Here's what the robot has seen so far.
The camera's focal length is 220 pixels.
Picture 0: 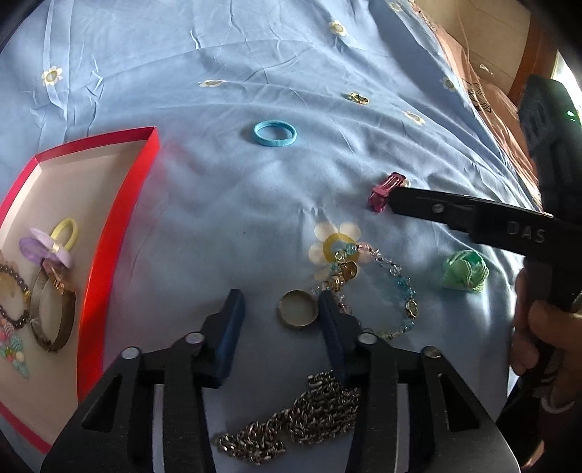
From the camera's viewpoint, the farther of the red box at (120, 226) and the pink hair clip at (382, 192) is the pink hair clip.
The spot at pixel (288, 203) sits 6.4 inches from the camera.
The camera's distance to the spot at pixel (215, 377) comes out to 2.5 inches.
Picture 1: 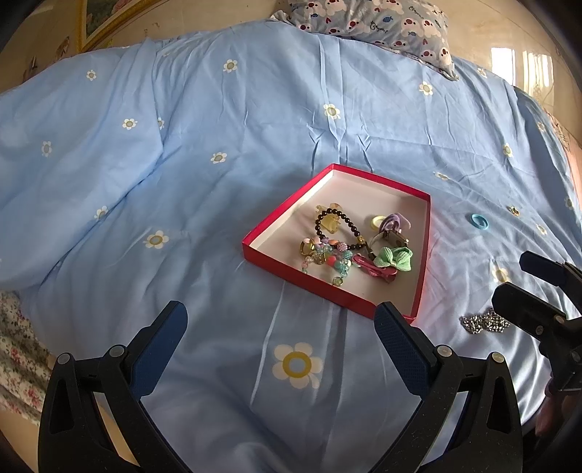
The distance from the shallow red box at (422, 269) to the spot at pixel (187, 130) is 28.1 inches.
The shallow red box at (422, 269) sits 9.3 inches from the camera.
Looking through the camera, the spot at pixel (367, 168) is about 18.1 inches away.
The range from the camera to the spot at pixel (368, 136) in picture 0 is 8.5 inches.
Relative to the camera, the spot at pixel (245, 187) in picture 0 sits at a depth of 6.6 inches.
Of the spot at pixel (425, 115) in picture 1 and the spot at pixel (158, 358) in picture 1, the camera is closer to the spot at pixel (158, 358) in picture 1.
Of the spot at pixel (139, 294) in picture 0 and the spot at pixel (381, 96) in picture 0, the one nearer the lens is the spot at pixel (139, 294) in picture 0.
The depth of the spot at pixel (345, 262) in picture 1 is 10.2 inches.
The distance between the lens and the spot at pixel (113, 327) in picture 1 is 9.2 inches.
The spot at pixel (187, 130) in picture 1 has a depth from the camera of 23.9 inches.
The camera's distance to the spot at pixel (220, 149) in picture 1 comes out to 23.2 inches.
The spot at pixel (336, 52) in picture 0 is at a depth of 13.6 inches.
